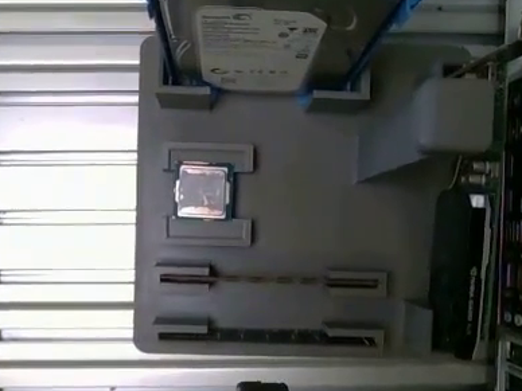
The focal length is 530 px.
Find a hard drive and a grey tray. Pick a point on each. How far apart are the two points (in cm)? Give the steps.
Hard drive: at (272, 20), depth ≈ 23.3 cm
Grey tray: at (332, 214), depth ≈ 34.6 cm
Offset in the image plane ≈ 9.1 cm
Depth offset = 34.6 - 23.3 = 11.3 cm
Straight-line distance = sqrt(offset in the image plane^2 + depth offset^2) = sqrt(9.1^2 + 11.3^2) = 14.5 cm
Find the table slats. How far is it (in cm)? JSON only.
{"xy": [65, 250], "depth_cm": 35.4}
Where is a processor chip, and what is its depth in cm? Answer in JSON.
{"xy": [205, 190], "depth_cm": 33.3}
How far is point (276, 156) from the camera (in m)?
0.344
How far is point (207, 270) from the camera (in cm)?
32.5
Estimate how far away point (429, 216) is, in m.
0.346
